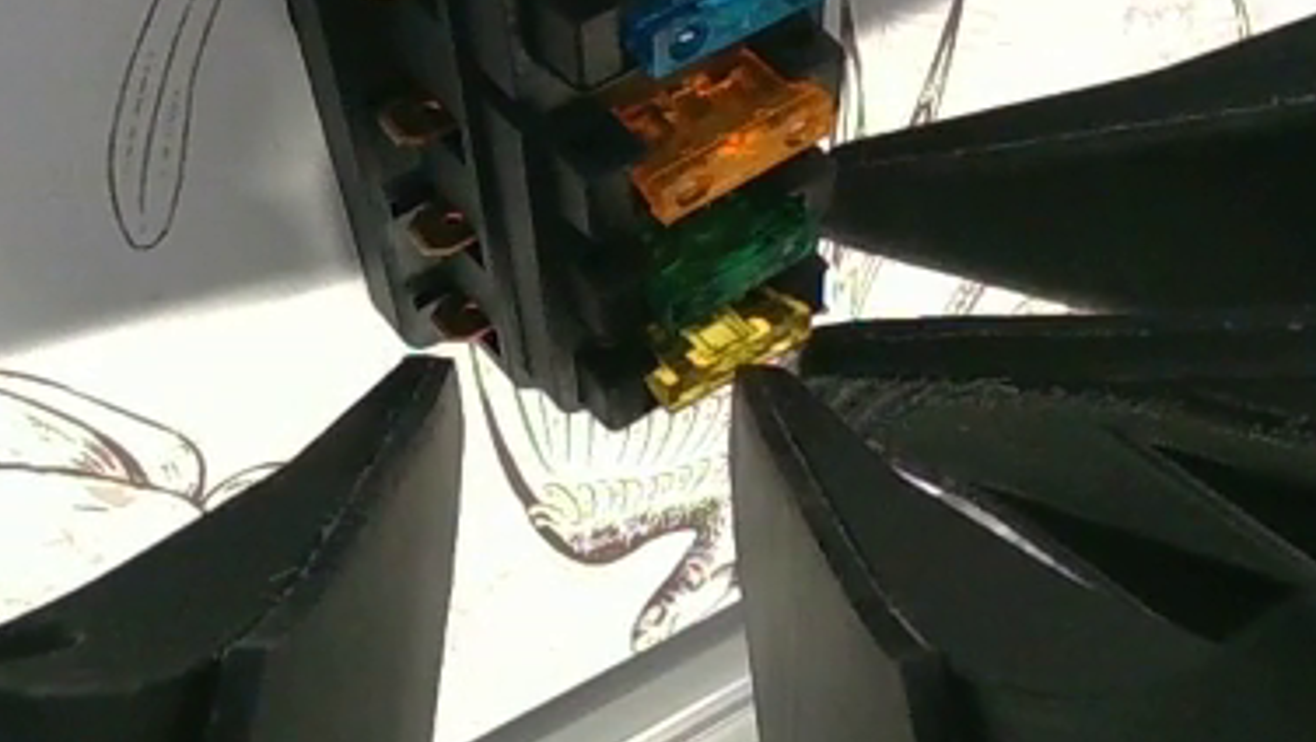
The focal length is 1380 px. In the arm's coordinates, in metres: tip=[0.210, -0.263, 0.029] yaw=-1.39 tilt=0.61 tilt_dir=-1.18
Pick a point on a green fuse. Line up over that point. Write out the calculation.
Green fuse: at (740, 243)
Where the gripper would land: (550, 386)
Gap right in the picture ~ 0.016 m
Gap up in the picture ~ 0.021 m
Picture right, in the arm's axes = (cos(yaw), sin(yaw)) = (cos(-1.39), sin(-1.39)) = (0.180, -0.984)
Picture up, in the arm's axes = (-sin(yaw), cos(yaw)) = (0.984, 0.180)
Move = gap right * picture right + gap up * picture up = 0.016 * (0.180, -0.984) + 0.021 * (0.984, 0.180) = (0.024, -0.012) m
Target = tip + move = (0.210, -0.263) + (0.024, -0.012) = (0.234, -0.275) m
Distance to move = sqrt(0.024**2 + (-0.012)**2) = 0.027 m
Lined up before moving (within 0.02 m)? 0.027 >= 0.02, so no
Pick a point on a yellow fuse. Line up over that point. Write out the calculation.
Yellow fuse: at (764, 323)
Where the gripper would land: (550, 386)
Gap right in the picture ~ 0.020 m
Gap up in the picture ~ 0.009 m
Picture right, in the arm's axes = (cos(yaw), sin(yaw)) = (cos(-1.39), sin(-1.39)) = (0.180, -0.984)
Picture up, in the arm's axes = (-sin(yaw), cos(yaw)) = (0.984, 0.180)
Move = gap right * picture right + gap up * picture up = 0.020 * (0.180, -0.984) + 0.009 * (0.984, 0.180) = (0.012, -0.018) m
Target = tip + move = (0.210, -0.263) + (0.012, -0.018) = (0.222, -0.281) m
Distance to move = sqrt(0.012**2 + (-0.018)**2) = 0.022 m
Lined up before moving (within 0.02 m)? 0.022 >= 0.02, so no
